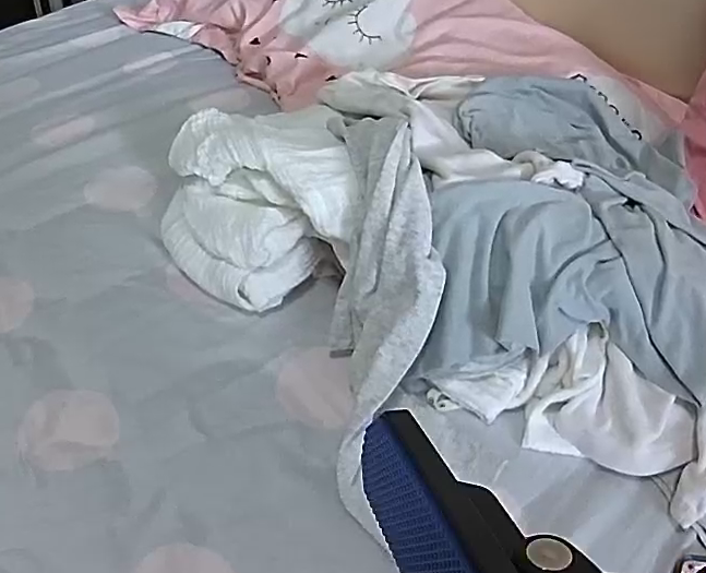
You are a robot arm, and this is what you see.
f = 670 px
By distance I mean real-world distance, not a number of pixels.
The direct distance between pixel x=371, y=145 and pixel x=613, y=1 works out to 47 centimeters.
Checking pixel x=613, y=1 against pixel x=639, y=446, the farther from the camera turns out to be pixel x=613, y=1.
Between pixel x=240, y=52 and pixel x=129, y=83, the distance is 14 centimeters.
